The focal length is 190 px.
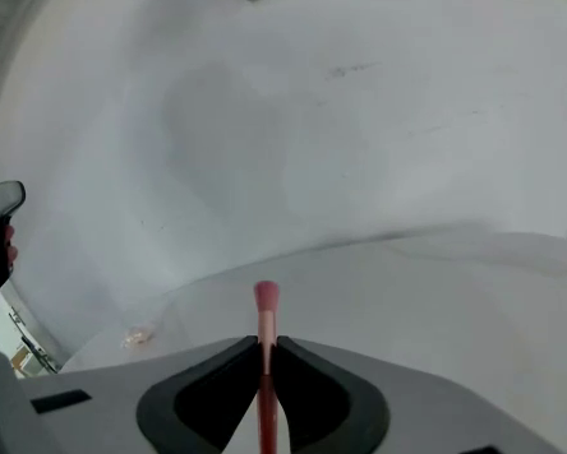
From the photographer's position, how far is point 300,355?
0.256 feet

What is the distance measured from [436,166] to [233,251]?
0.49 m

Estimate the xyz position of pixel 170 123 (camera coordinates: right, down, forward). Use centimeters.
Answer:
(-23.3, -22.5, 34.8)

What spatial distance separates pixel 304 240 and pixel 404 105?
13.46 inches

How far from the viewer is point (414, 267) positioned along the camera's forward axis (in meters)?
0.29

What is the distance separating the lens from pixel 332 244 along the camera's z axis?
1.399ft

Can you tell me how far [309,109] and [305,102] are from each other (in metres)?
0.01

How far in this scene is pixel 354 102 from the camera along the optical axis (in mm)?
320

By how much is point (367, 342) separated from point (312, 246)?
0.823 ft

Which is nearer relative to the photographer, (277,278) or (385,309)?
(385,309)

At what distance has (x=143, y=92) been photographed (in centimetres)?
32.1

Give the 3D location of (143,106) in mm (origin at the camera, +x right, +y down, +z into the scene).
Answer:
(-301, -275, 333)

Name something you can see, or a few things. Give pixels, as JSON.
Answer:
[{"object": "slim red makeup brush", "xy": [266, 417]}]

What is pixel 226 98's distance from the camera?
330 mm

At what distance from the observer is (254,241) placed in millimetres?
439

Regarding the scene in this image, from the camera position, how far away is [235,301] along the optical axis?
0.35 meters
